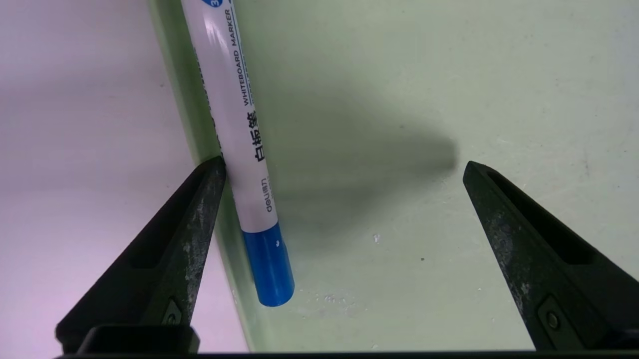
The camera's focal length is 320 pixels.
The blue cap appears at a camera distance of 13.4 centimetres.
For the blue cap, the width is 1.6 centimetres.
